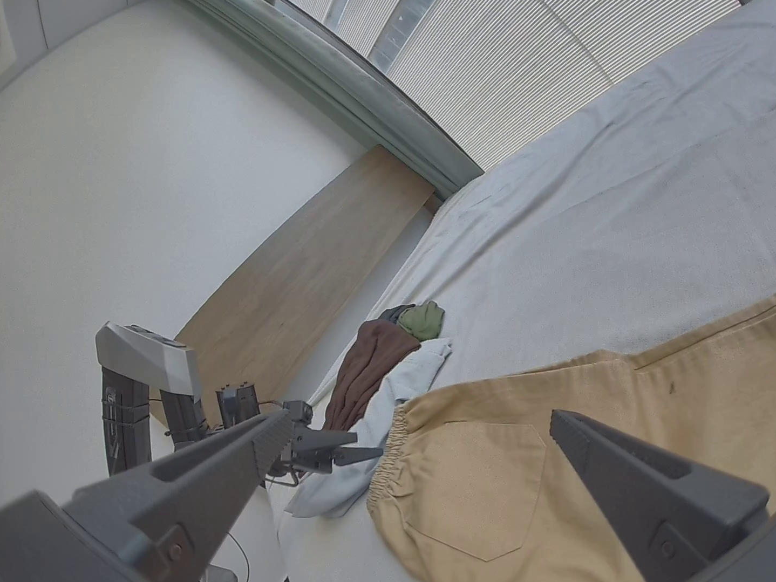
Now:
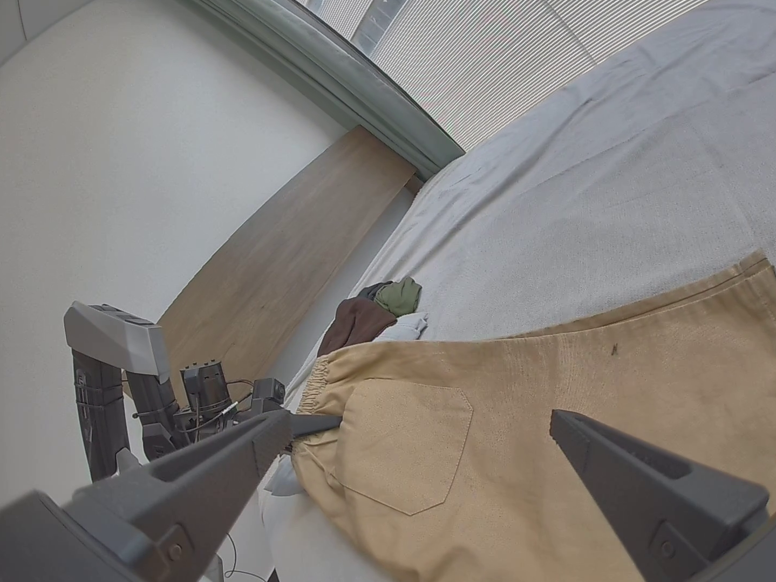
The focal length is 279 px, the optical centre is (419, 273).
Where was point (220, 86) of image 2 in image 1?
[242, 103]
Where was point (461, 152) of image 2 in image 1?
[479, 172]
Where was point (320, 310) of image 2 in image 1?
[339, 329]
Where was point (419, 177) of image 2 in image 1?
[437, 196]
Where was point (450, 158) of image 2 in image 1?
[468, 178]
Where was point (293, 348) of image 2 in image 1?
[311, 365]
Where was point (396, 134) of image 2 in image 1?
[416, 153]
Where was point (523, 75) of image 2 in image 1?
[541, 95]
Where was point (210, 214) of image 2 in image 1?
[232, 231]
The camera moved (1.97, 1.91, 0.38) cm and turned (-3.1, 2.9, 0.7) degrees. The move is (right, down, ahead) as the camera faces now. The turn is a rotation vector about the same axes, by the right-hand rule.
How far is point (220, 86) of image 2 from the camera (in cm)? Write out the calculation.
In image 1: (242, 103)
Lens distortion: too large to triangulate
Depth by eye ~ 100.1 cm
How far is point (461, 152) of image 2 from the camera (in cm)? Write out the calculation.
In image 1: (479, 172)
Lens distortion: small
With the camera's turn undone = (479, 172) rotated by (3.1, -2.9, -0.7) degrees = (464, 155)
Disparity in x = 464 - 461 = 3 px, too small to triangulate
Depth by eye ~ 126.1 cm
